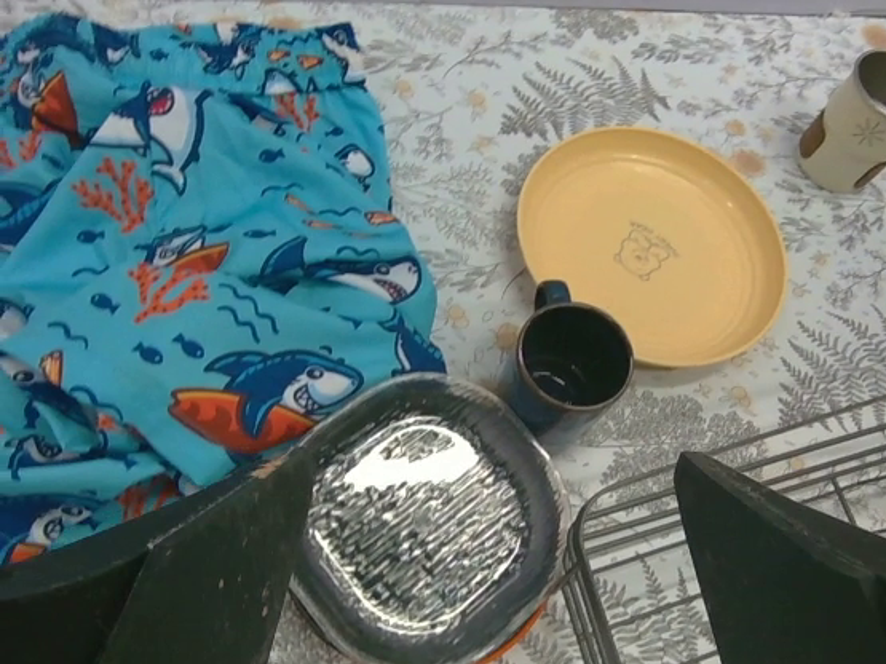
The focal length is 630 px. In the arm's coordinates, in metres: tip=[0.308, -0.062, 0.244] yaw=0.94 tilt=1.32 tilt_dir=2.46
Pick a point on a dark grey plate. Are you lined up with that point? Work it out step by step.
Dark grey plate: at (419, 533)
Where the gripper would land if lowered straight down: (423, 582)
Gap right in the picture: about -0.003 m
Gap up in the picture: about 0.025 m
Picture right, in the arm's axes = (cos(yaw), sin(yaw)) = (cos(0.94), sin(0.94)) = (0.590, 0.808)
Picture up, in the arm's axes = (-sin(yaw), cos(yaw)) = (-0.808, 0.590)
Move = gap right * picture right + gap up * picture up = -0.003 * (0.590, 0.808) + 0.025 * (-0.808, 0.590) = (-0.022, 0.012) m
Target = tip + move = (0.308, -0.062) + (-0.022, 0.012) = (0.286, -0.050) m
Distance to move = sqrt((-0.022)^2 + 0.012^2) = 0.025 m
Lined up (within 0.02 m)? 0.025 >= 0.02, so no
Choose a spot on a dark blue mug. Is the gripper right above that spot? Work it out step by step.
Dark blue mug: at (569, 359)
Where the gripper would land if lowered straight down: (423, 582)
Gap right in the picture: about 0.080 m
Gap up in the picture: about 0.131 m
Picture right, in the arm's axes = (cos(yaw), sin(yaw)) = (cos(0.94), sin(0.94)) = (0.590, 0.808)
Picture up, in the arm's axes = (-sin(yaw), cos(yaw)) = (-0.808, 0.590)
Move = gap right * picture right + gap up * picture up = 0.080 * (0.590, 0.808) + 0.131 * (-0.808, 0.590) = (-0.059, 0.142) m
Target = tip + move = (0.308, -0.062) + (-0.059, 0.142) = (0.249, 0.080) m
Distance to move = sqrt((-0.059)^2 + 0.142^2) = 0.154 m
Lined up (within 0.02 m)? 0.154 >= 0.02, so no
